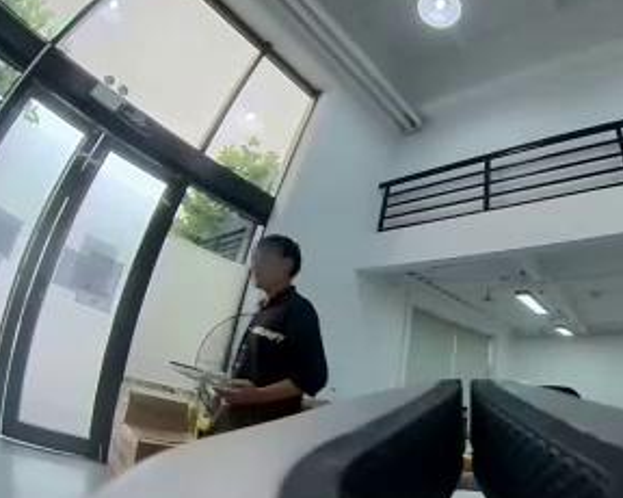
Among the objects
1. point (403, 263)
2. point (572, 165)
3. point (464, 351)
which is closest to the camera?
point (572, 165)

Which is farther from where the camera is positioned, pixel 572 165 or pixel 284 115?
pixel 284 115

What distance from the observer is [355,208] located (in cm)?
421.4

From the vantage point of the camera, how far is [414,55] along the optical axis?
4.63 m

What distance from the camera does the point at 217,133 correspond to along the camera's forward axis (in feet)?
11.79

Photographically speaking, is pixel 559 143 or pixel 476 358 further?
pixel 476 358

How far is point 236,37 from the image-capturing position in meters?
3.78

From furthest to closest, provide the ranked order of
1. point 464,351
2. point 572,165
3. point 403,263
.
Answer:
1. point 464,351
2. point 403,263
3. point 572,165

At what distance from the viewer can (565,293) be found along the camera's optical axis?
12.300 ft

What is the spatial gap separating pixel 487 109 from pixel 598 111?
60.10 inches

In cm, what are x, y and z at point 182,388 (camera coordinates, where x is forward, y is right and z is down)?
(307.1, -121.8, 123.7)

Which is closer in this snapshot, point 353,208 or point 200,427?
point 200,427

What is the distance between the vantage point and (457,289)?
4.71m

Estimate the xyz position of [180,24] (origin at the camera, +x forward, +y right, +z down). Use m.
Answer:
(3.341, -1.629, -2.335)

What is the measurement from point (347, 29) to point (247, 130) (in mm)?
2136

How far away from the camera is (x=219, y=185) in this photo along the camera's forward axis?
3.51 metres

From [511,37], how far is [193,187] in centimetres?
464.1

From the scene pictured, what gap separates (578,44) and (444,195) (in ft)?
8.98

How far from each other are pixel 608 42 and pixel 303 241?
4.45 meters

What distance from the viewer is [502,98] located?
3.50 meters

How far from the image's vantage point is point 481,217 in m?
2.97

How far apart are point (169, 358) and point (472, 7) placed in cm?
558.1

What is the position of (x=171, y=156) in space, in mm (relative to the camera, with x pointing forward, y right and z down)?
(3223, -1362, -827)
